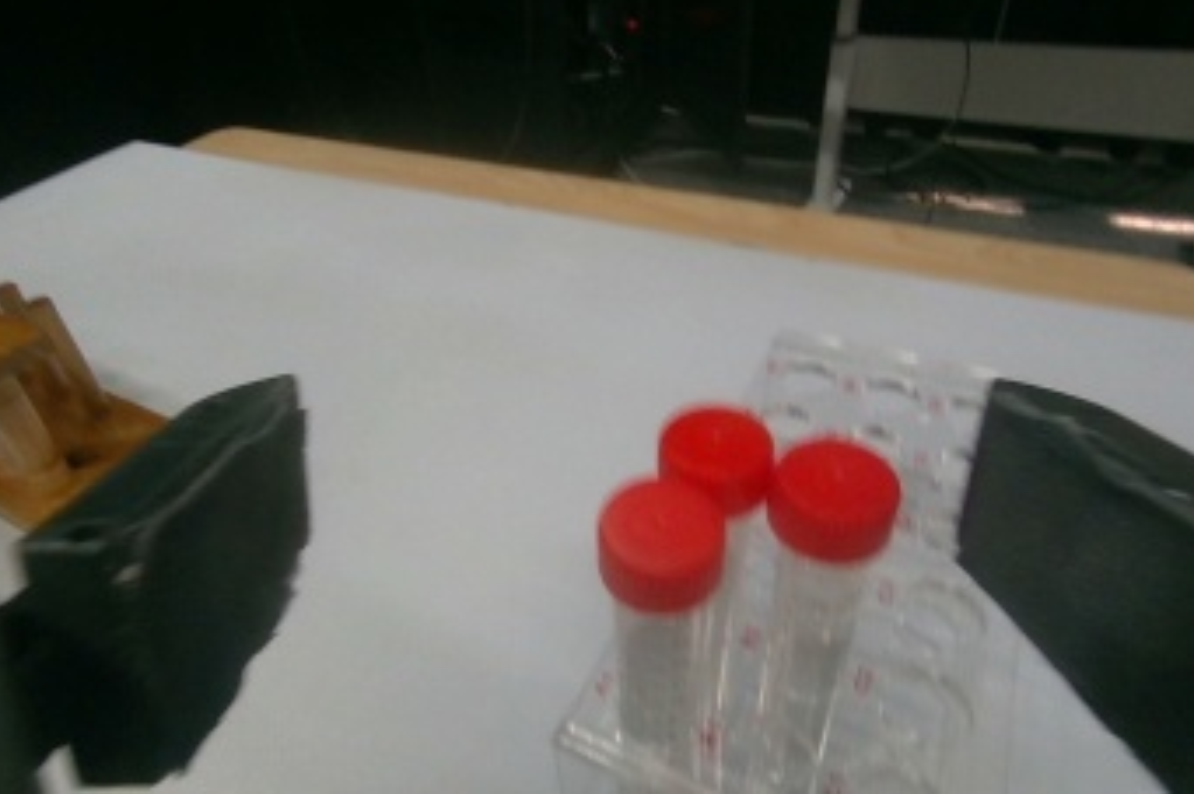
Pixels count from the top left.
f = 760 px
Say the depth of the red cap at (663, 533). Reply in plain English. The depth is 0.120 m.
The red cap at (663, 533) width? Reply in plain English. Maybe 0.019 m.
